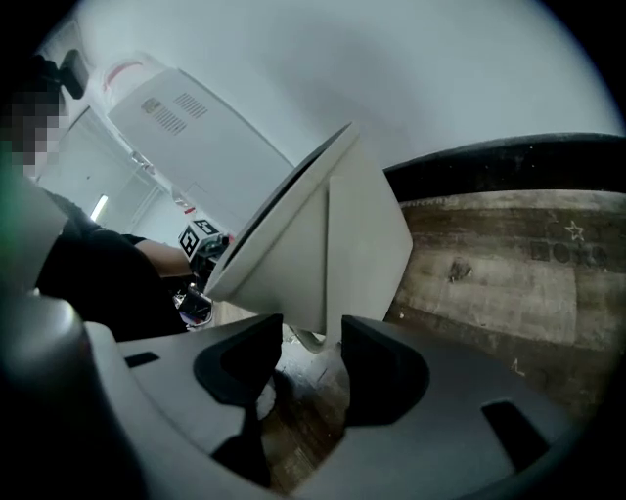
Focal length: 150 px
Give me the range from the camera to the container near (338, 229). Answer: roughly 12.4 cm
what is distance of pixel (235, 275) to the camera Answer: roughly 8.3 cm
What's the depth to pixel (315, 374)? Answer: roughly 21.9 cm
How far does the camera sit from pixel (239, 275)? Answer: roughly 8.4 cm
Please compute the straight-line distance between the container near (338, 229) and pixel (239, 275). Answer: roughly 8.5 cm
Which is more close to camera, pixel (223, 205) or pixel (423, 316)? Answer: pixel (423, 316)
